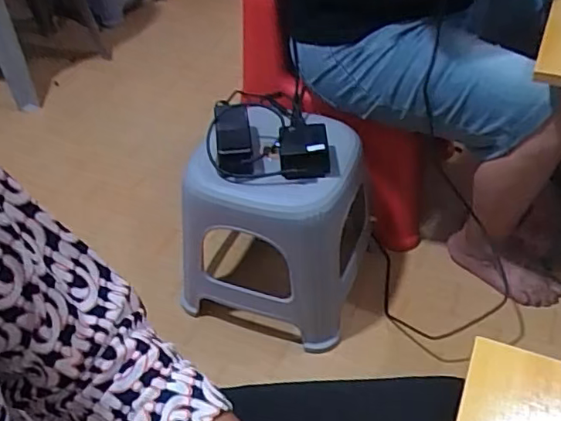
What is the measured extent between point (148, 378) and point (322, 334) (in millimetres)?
687

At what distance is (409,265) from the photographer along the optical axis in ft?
3.87

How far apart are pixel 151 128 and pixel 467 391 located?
1237mm

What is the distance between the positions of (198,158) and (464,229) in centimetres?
54.7

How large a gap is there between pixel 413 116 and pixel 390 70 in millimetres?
87

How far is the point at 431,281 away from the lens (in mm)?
1139

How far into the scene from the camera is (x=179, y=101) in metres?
1.67

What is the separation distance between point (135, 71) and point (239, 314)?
3.572 ft

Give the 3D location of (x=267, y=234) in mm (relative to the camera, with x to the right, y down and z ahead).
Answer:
(-19, 37, 882)

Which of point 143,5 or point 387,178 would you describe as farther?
point 143,5

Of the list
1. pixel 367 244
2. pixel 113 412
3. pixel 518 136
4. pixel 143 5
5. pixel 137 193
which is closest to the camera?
pixel 113 412

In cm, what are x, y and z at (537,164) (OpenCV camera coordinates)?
(39.2, -7.0, 89.0)

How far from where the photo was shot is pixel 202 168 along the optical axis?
913mm

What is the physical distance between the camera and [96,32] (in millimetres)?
1887

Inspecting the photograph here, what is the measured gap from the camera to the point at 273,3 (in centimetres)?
119.6

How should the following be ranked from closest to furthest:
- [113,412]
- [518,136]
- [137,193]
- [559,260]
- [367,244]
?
[113,412]
[518,136]
[559,260]
[367,244]
[137,193]

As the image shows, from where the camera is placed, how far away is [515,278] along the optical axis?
1070mm

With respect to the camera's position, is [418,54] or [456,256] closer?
[418,54]

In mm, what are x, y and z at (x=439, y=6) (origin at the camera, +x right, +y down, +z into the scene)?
(250, -321, 920)

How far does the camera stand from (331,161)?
0.93 metres

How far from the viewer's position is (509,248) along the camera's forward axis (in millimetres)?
1119

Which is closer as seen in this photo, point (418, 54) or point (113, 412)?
point (113, 412)

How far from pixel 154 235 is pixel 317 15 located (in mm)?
568
